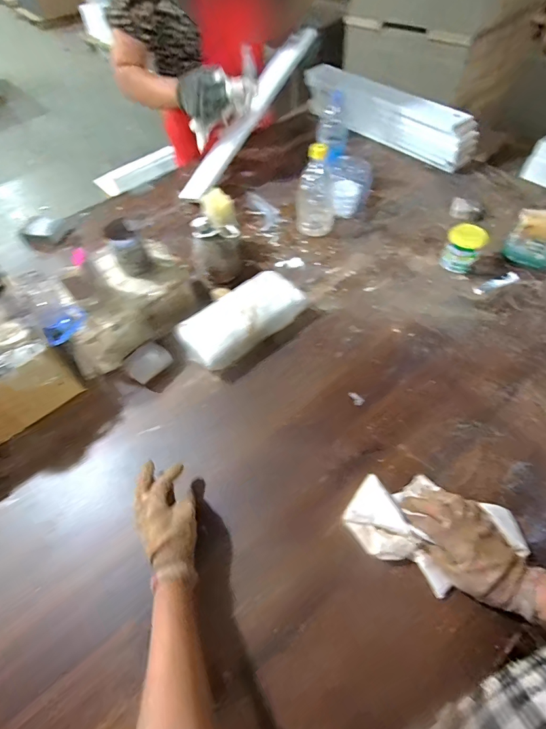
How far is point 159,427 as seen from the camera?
604 millimetres

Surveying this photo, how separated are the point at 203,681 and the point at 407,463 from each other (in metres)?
0.36

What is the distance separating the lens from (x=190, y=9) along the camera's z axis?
34.39 inches

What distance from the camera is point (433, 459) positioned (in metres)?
0.54

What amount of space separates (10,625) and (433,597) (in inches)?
20.58

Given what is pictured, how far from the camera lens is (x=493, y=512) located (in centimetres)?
47.4

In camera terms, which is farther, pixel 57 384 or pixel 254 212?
pixel 254 212

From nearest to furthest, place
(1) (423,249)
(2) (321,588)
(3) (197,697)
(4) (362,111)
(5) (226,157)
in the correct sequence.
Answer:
(3) (197,697) → (2) (321,588) → (1) (423,249) → (5) (226,157) → (4) (362,111)

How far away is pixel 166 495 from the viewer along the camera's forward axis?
1.584 ft

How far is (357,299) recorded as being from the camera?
2.385 ft

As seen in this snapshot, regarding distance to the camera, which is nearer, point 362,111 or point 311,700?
point 311,700

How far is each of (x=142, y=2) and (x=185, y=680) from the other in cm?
122.3

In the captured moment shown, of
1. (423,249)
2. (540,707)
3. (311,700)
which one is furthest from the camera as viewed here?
(423,249)

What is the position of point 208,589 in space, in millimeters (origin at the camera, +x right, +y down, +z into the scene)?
(-81, 282, 460)

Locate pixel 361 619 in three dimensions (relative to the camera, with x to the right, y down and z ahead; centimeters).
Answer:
(10.7, 30.7, 44.2)

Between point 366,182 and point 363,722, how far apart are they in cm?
92.4

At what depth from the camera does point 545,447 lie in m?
0.53

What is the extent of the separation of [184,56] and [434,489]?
114.2cm

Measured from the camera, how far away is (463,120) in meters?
0.88

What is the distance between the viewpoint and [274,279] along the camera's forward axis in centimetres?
69.6

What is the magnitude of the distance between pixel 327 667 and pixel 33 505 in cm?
44.5

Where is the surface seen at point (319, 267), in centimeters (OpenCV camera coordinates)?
(10.1, -21.0, 79.2)

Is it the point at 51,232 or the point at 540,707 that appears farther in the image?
the point at 51,232
